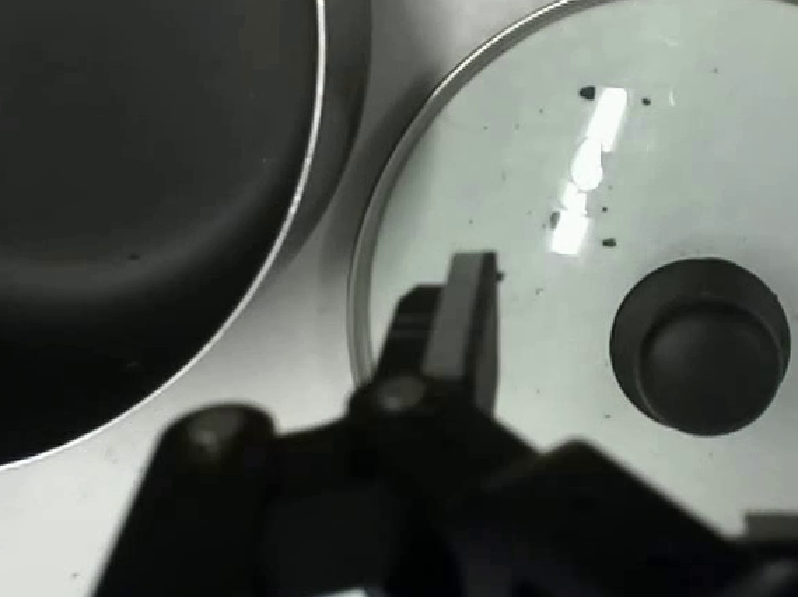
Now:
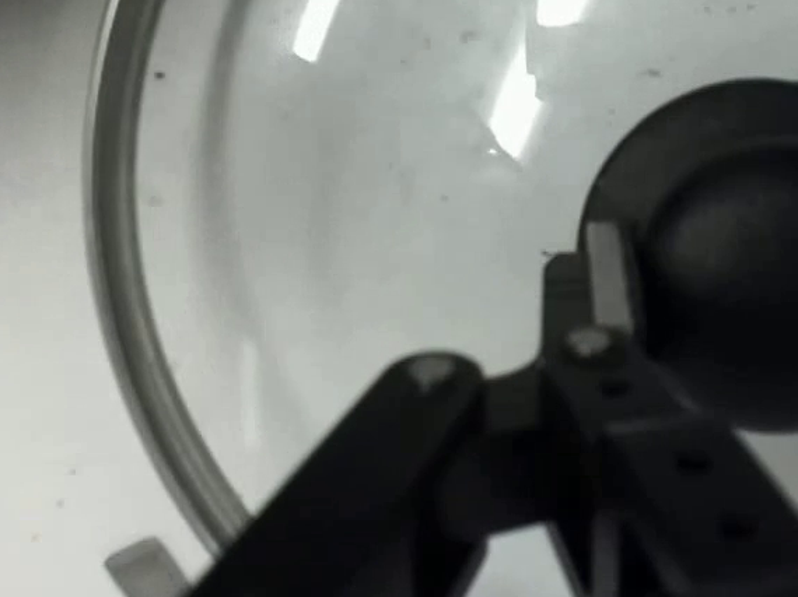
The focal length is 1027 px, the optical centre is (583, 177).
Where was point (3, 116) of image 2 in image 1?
[260, 383]
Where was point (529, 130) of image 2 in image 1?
[589, 343]
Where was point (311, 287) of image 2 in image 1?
hidden
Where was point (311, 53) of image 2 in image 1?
hidden
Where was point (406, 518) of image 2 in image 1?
on the gripper
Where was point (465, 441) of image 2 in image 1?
on the gripper
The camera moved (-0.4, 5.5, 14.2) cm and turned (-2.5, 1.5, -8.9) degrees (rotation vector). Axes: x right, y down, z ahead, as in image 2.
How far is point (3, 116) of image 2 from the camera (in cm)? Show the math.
Match in image 1: (260, 383)
Lens distortion: small
With the camera's turn undone = (260, 383) rotated by (2.5, -1.5, 8.9) degrees = (208, 284)
Disparity in x = 208 - 3 = 205 px
Pixels from centre = 208 - 583 = -375 px
Depth = (focal length · move right - pixels from centre · move ahead) / disparity = (1027 · (-0.4) - (-375) · 14.2) / 205 = (-410.8 - (-5325)) / 205 = 4914.2 / 205 = 24.0 cm
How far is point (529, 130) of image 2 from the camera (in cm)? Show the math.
Match in image 1: (589, 343)
Lens distortion: small
With the camera's turn undone = (589, 343) rotated by (2.5, -1.5, 8.9) degrees = (540, 294)
Disparity in y = 294 - 130 = 164 px
Pixels from centre = 294 - 177 = 117 px
Depth = (focal length · move down - pixels from centre · move ahead) / disparity = (1027 · 5.5 - 117 · 14.2) / 164 = (5648.5 - 1661.4) / 164 = 3987.1 / 164 = 24.3 cm
